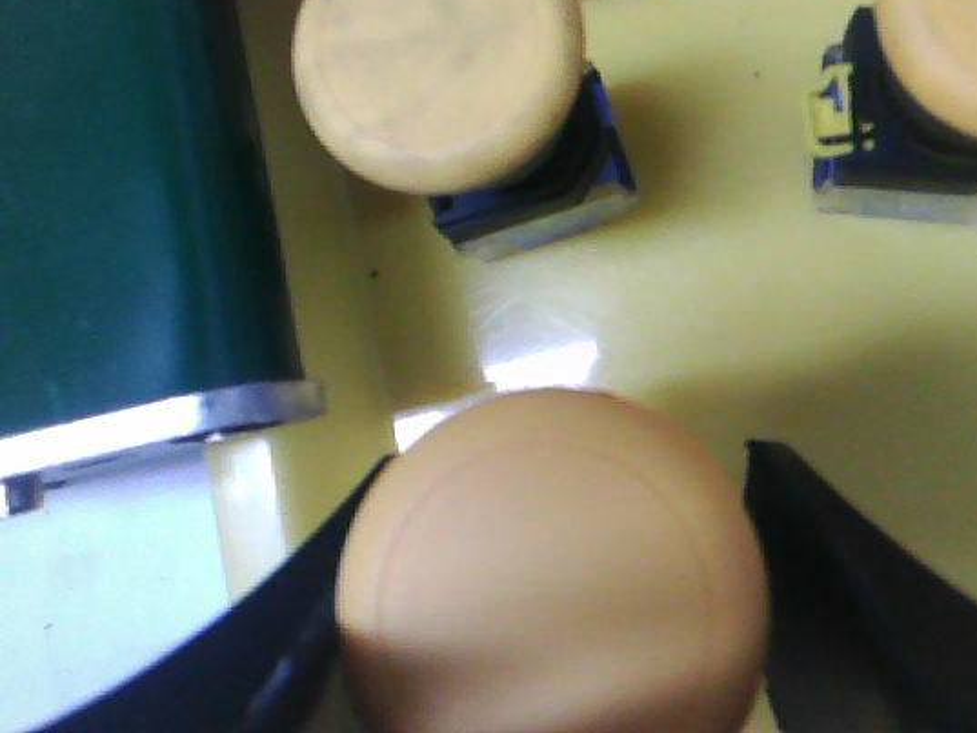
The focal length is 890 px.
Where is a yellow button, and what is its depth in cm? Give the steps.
Position in the image: (439, 59)
Edges: (293, 50), (583, 50)
Size in pixels = 583 - 293 = 290 px
True size: about 3.8 cm
Depth = focal length * true size / size in pixels = 890 * 3.8 / 290 = 11.7 cm
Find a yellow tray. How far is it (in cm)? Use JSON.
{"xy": [965, 373], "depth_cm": 17.6}
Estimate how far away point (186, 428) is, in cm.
11.9
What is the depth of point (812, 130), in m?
0.15
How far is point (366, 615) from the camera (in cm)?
7.8
